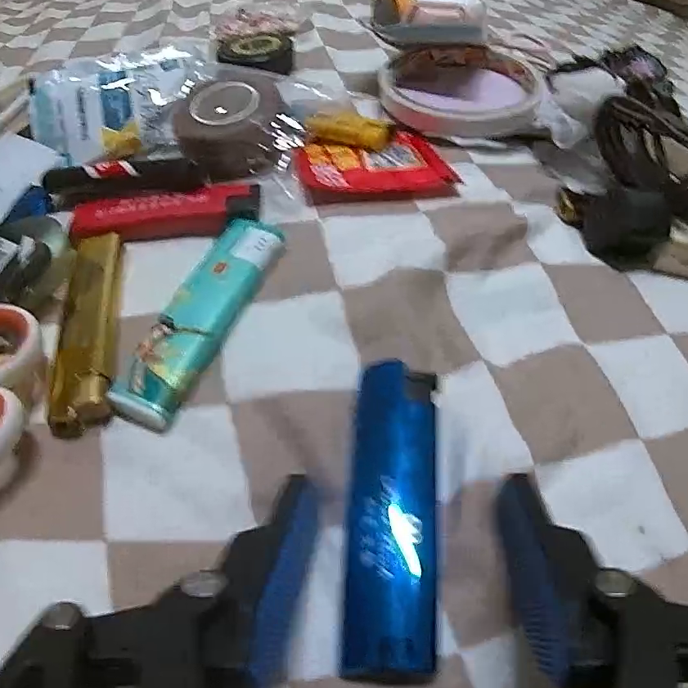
A grasp on the glossy blue lighter @ (388, 631) requires a jaw opening of about 2cm.
Out of the glossy blue lighter @ (388, 631) and the teal lighter @ (193, 326), the one further from the camera is the teal lighter.
The gold lighter @ (83, 370) appears at a camera distance of 12cm.
